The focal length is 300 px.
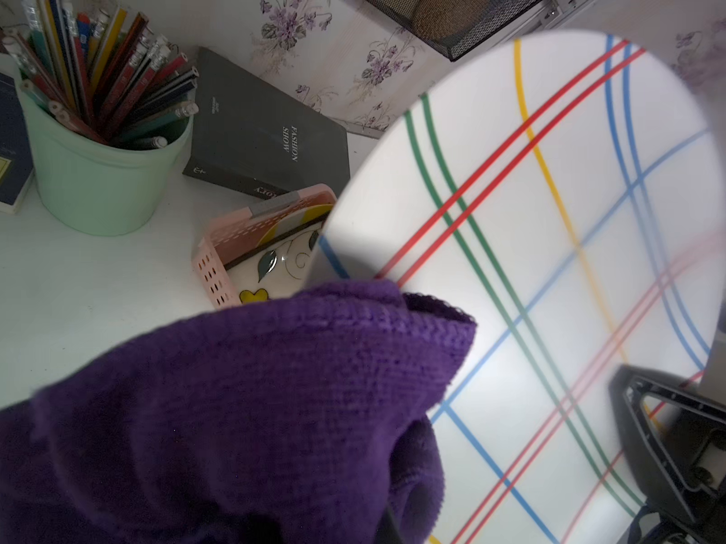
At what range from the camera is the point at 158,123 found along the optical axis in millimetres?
240

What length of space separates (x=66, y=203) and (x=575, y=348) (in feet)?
1.28

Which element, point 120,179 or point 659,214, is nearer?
point 659,214

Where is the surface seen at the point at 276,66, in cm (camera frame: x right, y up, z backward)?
(-14.4, 31.7, -48.7)

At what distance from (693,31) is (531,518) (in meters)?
0.72

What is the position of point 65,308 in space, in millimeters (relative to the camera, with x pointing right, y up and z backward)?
(-286, -33, -267)

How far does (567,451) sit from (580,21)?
733 millimetres

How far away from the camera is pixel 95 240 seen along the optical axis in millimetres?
296

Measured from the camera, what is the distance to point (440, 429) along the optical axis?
13.4 cm

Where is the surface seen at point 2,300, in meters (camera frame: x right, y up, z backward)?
(-0.317, -0.023, -0.239)

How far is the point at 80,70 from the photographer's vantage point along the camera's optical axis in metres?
0.20

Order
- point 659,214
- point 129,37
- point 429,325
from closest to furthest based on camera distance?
point 429,325
point 659,214
point 129,37

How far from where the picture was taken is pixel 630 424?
7.06 inches

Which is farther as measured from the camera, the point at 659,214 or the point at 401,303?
the point at 659,214

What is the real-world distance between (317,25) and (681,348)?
53.4 cm

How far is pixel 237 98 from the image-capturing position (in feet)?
1.38

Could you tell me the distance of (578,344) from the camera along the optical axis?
6.24 inches

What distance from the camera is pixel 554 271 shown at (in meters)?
0.14

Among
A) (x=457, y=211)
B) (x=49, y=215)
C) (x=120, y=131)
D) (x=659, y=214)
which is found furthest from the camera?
(x=49, y=215)

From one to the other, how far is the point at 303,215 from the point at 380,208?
1.073ft

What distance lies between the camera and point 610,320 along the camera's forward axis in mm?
164

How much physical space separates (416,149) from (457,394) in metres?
0.09

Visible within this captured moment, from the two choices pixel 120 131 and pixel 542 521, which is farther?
pixel 120 131
